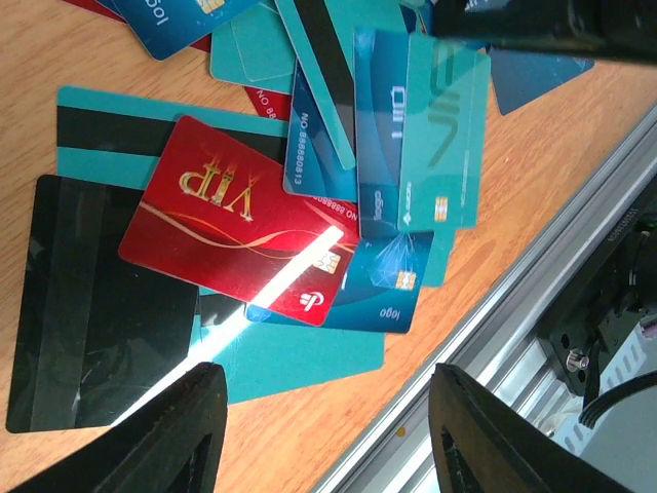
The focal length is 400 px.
Suppose the gripper grabbed at its current spot and missed the teal VIP card located at column 448, row 74; from the camera's view, was the teal VIP card located at column 448, row 74 to the right or left of the miss?
Answer: Right
If the black card located at column 106, row 323 slid into the teal VIP card located at column 448, row 74, which way would the teal VIP card located at column 448, row 74 get knocked from the camera's view, right or left?
Answer: Right
With y measured upward from the image's bottom edge, is the y of the black card located at column 106, row 323 greater than the y of the red VIP card located at column 216, row 225?
Answer: No
If the box drawn around the black card located at column 106, row 323 is expanded until it covers the red VIP card located at column 216, row 225 too, which vertical edge of the box stays where it was, the right or left one?
Answer: Left
Does dragging the red VIP card located at column 216, row 225 rightward take it away from the middle of the image?
Answer: No
